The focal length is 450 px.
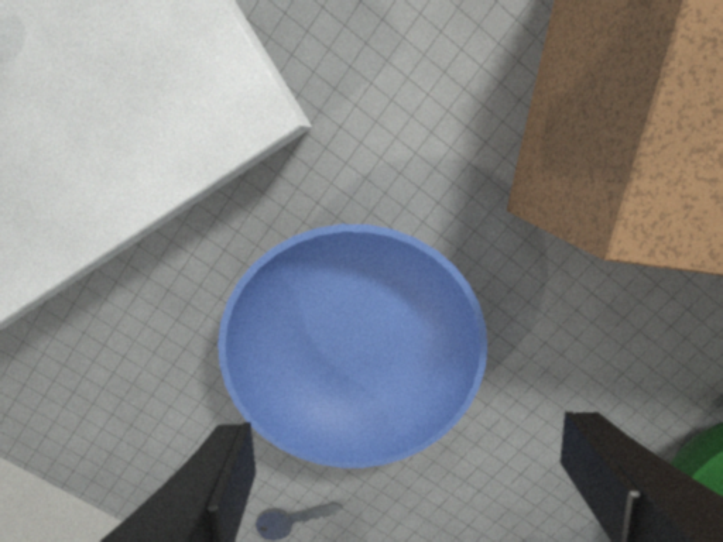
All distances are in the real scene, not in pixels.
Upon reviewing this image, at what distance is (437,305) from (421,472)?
0.330ft

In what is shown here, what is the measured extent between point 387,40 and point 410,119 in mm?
32

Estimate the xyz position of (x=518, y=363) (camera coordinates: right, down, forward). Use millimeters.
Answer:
(79, 46, 227)

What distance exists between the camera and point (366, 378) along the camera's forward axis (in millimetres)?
224

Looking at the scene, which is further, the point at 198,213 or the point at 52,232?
the point at 198,213

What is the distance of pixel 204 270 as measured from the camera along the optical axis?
0.694 feet

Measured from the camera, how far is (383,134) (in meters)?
0.20

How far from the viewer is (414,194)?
203 mm

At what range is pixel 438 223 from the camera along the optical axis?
20.6 centimetres

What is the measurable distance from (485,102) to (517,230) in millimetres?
58

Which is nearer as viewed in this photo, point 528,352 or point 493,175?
point 493,175

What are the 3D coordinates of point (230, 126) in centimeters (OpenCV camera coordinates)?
(-4.5, -5.0, 15.8)

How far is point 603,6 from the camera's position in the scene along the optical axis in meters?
0.14

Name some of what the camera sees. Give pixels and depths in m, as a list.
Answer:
- key (285, 521): 0.250 m
- bowl (352, 346): 0.219 m
- box (122, 127): 0.158 m

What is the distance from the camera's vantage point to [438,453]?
0.794ft

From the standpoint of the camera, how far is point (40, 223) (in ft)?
0.55

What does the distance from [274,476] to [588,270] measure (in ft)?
0.63

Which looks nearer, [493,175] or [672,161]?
[672,161]
